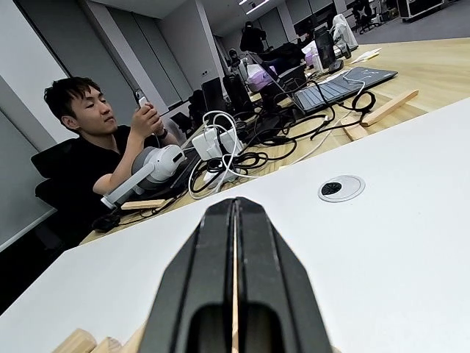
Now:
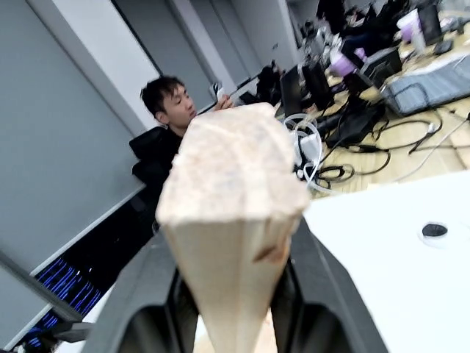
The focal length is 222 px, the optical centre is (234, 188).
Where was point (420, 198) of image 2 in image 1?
[319, 167]
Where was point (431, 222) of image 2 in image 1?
[328, 182]
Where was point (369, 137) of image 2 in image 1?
[281, 133]
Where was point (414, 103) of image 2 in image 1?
[314, 103]
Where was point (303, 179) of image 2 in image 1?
[224, 168]
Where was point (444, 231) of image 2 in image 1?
[339, 187]
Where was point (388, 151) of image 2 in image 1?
[294, 140]
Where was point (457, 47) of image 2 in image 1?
[346, 66]
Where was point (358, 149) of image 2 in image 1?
[271, 142]
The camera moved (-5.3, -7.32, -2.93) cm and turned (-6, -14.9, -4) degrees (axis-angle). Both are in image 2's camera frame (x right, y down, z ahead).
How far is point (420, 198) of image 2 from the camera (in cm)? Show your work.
In image 1: (319, 167)
Lens distortion: small
Without the rotation = (319, 167) rotated by (6, 14.9, 4) degrees = (399, 147)
Shift in y = 147 - 198 = -51 px
Pixels from centre = 147 - 188 = -41 px
Depth = (focal length · move down - pixels from centre · move ahead) / shift = (222 · (-7.32) - (-41) · (-2.93)) / (-51) = (-1625.04 - 120.13) / (-51) = -1745.17 / (-51) = 34.2 cm
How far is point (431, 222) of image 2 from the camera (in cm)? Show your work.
In image 1: (328, 182)
Lens distortion: small
Without the rotation = (328, 182) rotated by (6, 14.9, 4) degrees = (409, 166)
Shift in y = 166 - 222 = -56 px
Pixels from centre = 166 - 188 = -22 px
Depth = (focal length · move down - pixels from centre · move ahead) / shift = (222 · (-7.32) - (-22) · (-2.93)) / (-56) = (-1625.04 - 64.46) / (-56) = -1689.5 / (-56) = 30.2 cm
